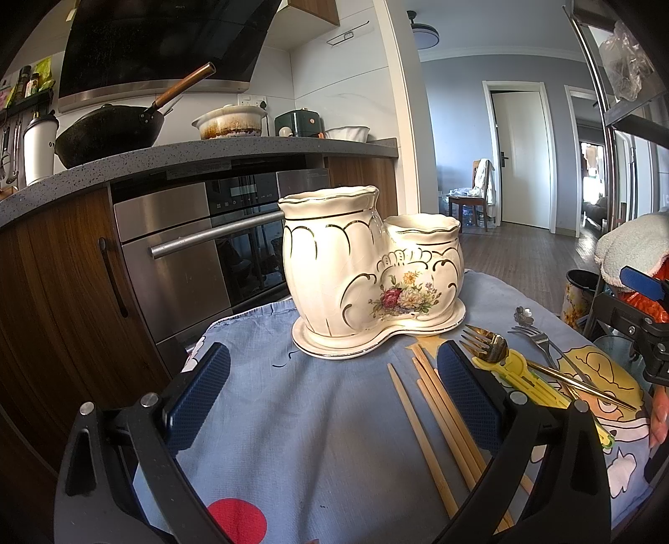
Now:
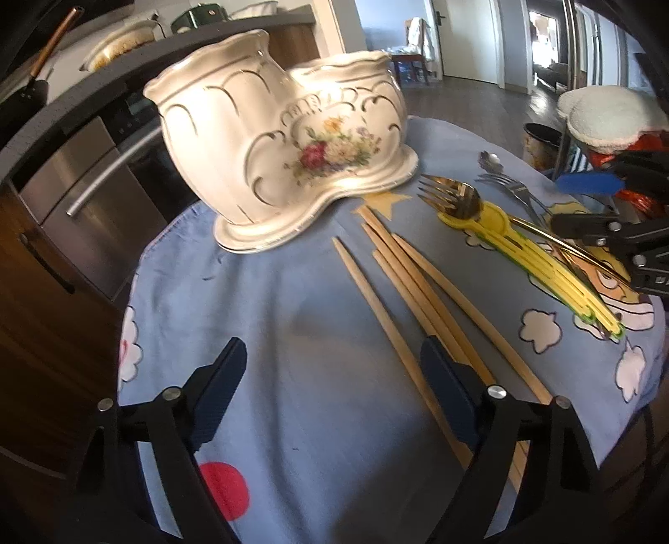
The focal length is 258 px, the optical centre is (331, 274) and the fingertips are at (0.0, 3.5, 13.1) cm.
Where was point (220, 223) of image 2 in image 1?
[298, 326]
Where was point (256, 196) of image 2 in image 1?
[343, 317]
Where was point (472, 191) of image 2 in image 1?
[502, 341]
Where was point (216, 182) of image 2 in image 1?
[317, 298]
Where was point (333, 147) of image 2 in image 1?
[405, 294]
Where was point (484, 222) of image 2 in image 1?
[507, 366]
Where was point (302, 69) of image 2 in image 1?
[395, 226]
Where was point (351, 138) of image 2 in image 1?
[420, 290]
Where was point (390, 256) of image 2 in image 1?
[430, 385]
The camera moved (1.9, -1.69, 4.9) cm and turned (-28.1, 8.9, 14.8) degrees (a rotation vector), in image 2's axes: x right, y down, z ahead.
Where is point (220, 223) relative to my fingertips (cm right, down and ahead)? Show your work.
In image 1: (298, 326)
Lens distortion: too large to triangulate
Depth by eye: about 20.3 cm
Right of the camera: about -9.5 cm
Down from the camera: about -4.4 cm
Offset = (right, down, depth) - fingertips = (-9.5, -4.4, 20.3) - (0.0, 3.5, 13.1) = (-9.5, -7.9, 7.2) cm
Between the fingers? no
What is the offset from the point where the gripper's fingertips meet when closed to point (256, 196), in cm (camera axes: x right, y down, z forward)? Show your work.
In image 1: (343, 317)
Lens distortion: too large to triangulate
Depth by eye: about 14.7 cm
Right of the camera: about -4.5 cm
Down from the camera: about -4.8 cm
Offset = (right, down, depth) - fingertips = (-4.5, -4.8, 14.7) - (0.0, 3.5, 13.1) = (-4.5, -8.3, 1.6) cm
Between the fingers? no
